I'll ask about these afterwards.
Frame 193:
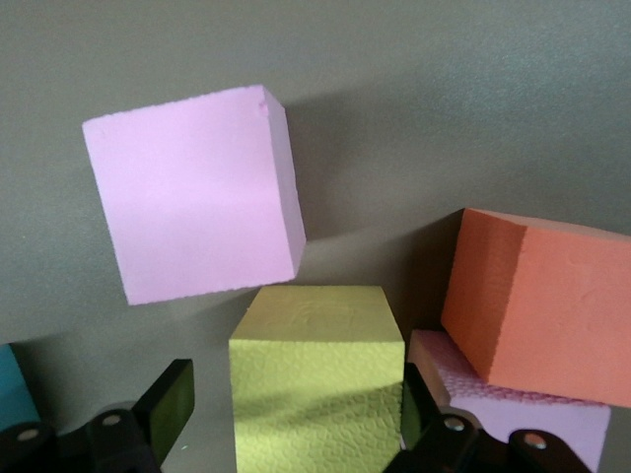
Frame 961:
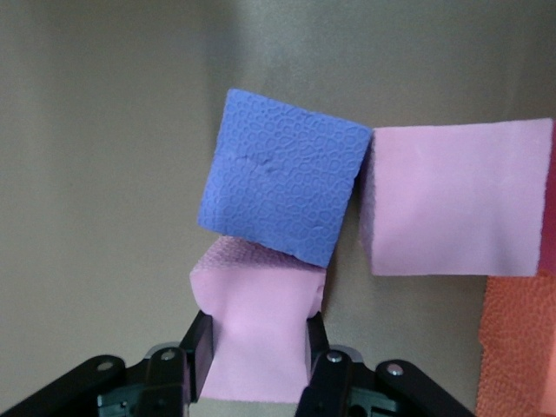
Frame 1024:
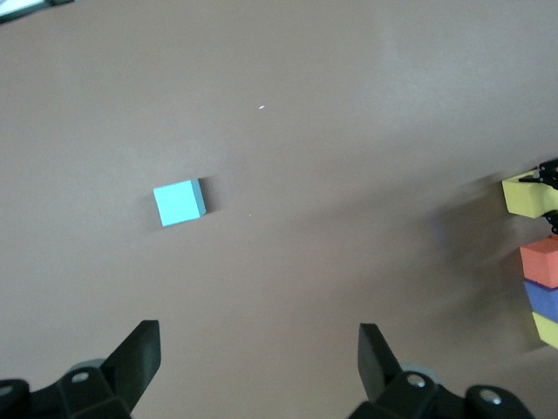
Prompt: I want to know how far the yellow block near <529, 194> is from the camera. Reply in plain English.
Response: I'd estimate 53.3 cm.

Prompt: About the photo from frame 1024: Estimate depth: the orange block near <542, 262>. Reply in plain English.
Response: About 57.3 cm from the camera.

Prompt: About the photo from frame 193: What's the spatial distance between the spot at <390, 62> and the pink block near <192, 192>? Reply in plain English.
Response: approx 10.9 cm

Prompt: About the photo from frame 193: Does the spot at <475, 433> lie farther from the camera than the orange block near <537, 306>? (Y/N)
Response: N

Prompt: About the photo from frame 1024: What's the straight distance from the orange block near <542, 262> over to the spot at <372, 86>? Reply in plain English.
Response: Looks like 41.7 cm.

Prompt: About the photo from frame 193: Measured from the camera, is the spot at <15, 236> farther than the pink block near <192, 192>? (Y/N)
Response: Y

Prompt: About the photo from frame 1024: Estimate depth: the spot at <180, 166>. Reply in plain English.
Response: Depth: 56.8 cm.

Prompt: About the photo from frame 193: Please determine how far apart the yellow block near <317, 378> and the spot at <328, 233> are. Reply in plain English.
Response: Roughly 7.7 cm in a straight line.

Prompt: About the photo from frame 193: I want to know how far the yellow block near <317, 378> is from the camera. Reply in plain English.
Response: The yellow block near <317, 378> sits about 13.0 cm away.

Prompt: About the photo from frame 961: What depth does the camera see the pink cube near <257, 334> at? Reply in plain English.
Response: It's about 14.2 cm away.

